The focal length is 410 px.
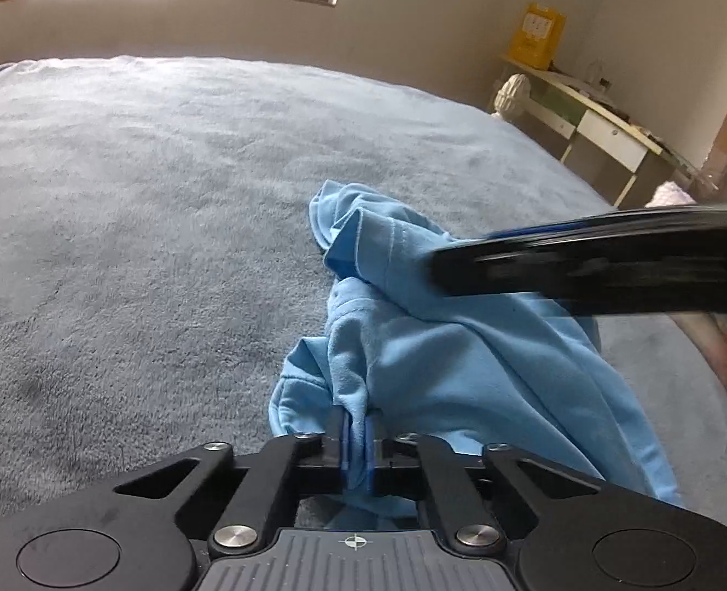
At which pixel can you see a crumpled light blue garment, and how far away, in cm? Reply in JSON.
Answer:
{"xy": [443, 355], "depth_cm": 15.2}

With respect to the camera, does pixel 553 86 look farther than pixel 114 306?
Yes

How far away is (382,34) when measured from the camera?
4.124ft

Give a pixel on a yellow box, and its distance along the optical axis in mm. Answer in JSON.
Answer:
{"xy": [533, 35], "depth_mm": 1256}

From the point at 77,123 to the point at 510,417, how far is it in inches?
17.33

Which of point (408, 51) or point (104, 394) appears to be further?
point (408, 51)

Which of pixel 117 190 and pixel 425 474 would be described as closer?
pixel 425 474

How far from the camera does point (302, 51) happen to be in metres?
1.221

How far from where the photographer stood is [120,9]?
878 millimetres

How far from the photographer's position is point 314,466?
0.301 ft

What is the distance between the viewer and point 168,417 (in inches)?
5.74

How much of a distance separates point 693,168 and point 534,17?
0.828 meters

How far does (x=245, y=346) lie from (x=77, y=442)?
9.0 cm

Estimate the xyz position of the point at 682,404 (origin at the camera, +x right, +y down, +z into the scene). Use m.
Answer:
(0.284, 0.091, 0.273)

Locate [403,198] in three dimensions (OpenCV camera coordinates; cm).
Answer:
(3.7, -8.7, 36.4)

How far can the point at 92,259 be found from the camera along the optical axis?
194 mm

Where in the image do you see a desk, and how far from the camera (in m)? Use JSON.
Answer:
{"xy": [602, 120], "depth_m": 1.111}

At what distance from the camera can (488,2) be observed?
1.238 m

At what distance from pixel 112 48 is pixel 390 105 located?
103.5 cm

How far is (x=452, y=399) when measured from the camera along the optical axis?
0.143 meters

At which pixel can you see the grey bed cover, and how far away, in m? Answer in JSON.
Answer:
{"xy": [136, 234], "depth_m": 0.221}
